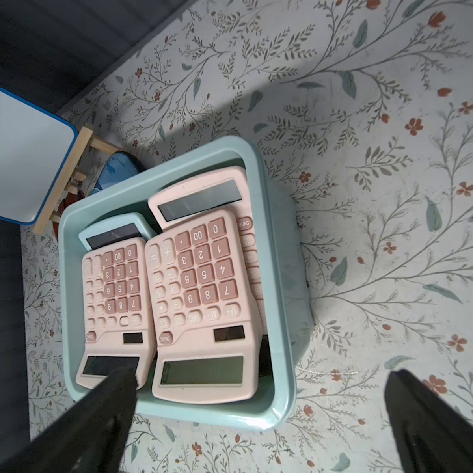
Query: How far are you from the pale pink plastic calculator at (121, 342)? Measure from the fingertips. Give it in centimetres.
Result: About 26.8 centimeters.
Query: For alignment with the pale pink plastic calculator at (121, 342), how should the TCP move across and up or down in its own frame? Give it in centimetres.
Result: Left: 16.2 centimeters, then down: 15.0 centimeters.
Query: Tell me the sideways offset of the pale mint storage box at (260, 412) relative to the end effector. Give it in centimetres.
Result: Left: 0.3 centimeters.
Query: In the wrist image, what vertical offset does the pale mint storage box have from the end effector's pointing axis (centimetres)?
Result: Down: 11.2 centimeters.
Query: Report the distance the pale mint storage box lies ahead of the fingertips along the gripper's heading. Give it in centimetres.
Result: About 5.7 centimeters.
